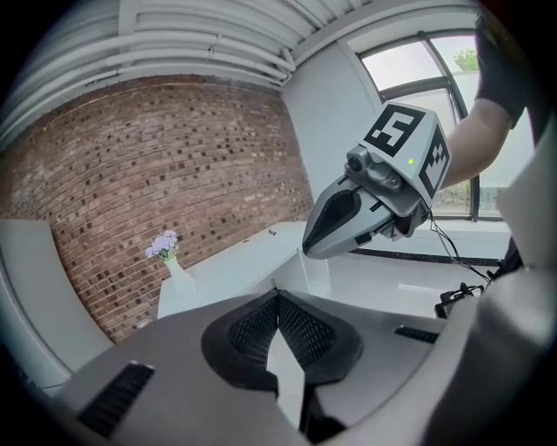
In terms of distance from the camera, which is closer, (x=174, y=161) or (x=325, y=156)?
(x=174, y=161)

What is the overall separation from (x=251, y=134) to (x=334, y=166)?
3.557 ft

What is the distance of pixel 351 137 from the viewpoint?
1.291m

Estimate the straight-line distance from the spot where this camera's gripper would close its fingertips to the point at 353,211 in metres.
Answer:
0.105

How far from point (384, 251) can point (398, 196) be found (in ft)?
6.107

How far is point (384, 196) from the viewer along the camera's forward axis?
0.113m

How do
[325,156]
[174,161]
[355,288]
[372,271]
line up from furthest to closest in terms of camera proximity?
1. [325,156]
2. [372,271]
3. [355,288]
4. [174,161]

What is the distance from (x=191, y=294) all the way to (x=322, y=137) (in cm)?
203.7

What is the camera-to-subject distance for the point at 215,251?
1062mm

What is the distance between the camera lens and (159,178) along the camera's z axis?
0.765 metres

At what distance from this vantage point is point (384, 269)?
1.235 m

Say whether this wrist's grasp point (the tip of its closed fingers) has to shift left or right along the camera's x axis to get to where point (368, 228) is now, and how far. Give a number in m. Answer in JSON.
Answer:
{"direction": "right", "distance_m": 0.082}

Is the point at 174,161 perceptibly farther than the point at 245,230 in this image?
No

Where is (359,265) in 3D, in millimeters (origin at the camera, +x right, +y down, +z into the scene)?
(1017, 525, 1459)

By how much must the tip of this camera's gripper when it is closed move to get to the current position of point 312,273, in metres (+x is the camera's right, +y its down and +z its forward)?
(0.316, 0.426, 1.070)

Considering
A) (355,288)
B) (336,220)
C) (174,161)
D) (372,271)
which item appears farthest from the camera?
(372,271)

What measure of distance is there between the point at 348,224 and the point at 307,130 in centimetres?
196.6

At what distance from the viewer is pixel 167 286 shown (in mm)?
674

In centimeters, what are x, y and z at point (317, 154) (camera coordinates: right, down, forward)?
(52.6, -93.7, 164.0)

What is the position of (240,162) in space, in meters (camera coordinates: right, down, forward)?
(-0.371, -0.597, 1.198)

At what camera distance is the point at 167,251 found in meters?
0.472

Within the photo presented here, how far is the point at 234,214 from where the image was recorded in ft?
3.862

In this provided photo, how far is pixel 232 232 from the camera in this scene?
45.86 inches

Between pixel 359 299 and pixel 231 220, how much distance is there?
4.601ft

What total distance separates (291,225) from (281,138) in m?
1.145

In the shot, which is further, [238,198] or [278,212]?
[278,212]

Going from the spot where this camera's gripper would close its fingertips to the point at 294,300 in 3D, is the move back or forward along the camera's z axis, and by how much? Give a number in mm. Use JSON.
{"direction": "back", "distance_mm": 22}
